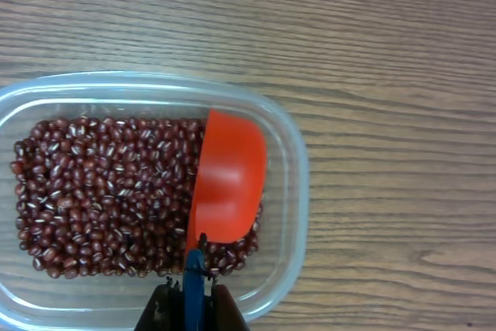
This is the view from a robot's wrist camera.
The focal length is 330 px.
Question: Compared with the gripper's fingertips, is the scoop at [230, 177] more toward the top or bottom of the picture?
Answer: top

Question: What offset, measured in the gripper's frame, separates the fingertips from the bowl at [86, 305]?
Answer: 7.8 cm to the left; 9.5 cm down; 9.3 cm forward

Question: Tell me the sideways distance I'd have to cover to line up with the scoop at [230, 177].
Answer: 1.2 cm to the right

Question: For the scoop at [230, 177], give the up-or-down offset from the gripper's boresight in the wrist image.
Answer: 1.3 cm up

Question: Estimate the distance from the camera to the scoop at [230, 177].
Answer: roughly 14.5 cm

